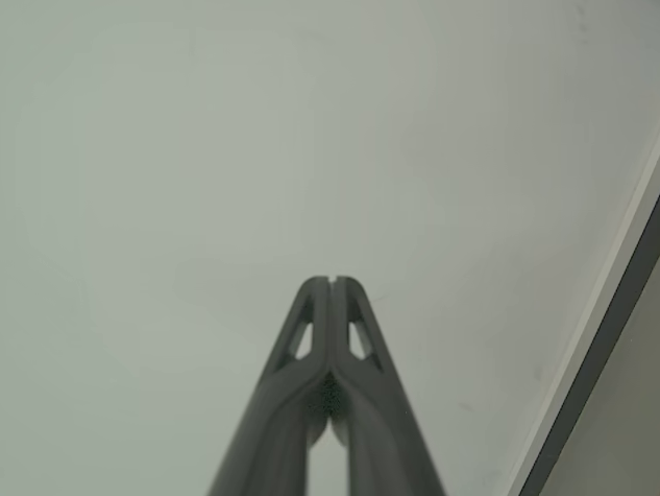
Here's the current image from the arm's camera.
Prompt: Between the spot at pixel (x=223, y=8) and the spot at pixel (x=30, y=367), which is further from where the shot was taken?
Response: The spot at pixel (x=30, y=367).

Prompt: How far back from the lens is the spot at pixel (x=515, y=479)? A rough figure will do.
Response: 35 inches.

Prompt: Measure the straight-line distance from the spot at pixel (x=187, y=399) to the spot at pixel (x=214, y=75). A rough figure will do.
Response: 19 inches.

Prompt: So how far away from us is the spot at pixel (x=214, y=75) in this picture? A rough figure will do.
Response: 21 inches.

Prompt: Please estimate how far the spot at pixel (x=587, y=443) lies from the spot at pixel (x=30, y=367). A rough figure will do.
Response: 33 inches.

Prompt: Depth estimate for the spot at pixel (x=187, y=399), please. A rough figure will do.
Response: 30 inches.

